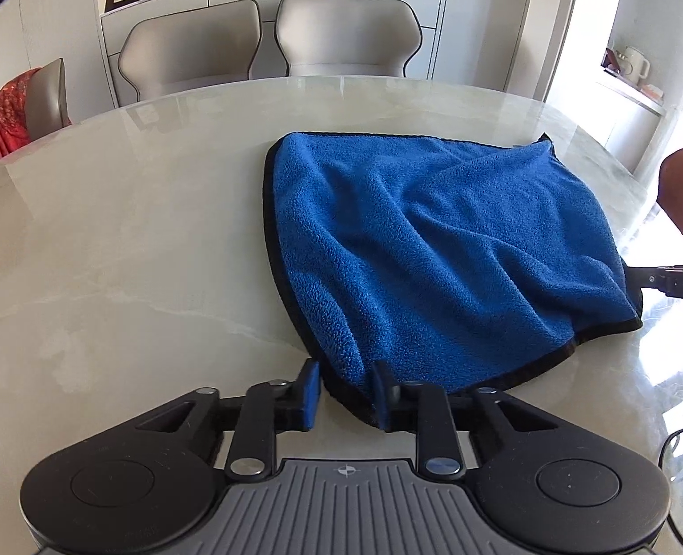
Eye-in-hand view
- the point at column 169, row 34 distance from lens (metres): 0.713
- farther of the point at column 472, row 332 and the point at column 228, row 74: point at column 228, row 74
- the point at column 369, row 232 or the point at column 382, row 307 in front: point at column 382, row 307
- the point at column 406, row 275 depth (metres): 0.190
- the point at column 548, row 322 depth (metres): 0.174
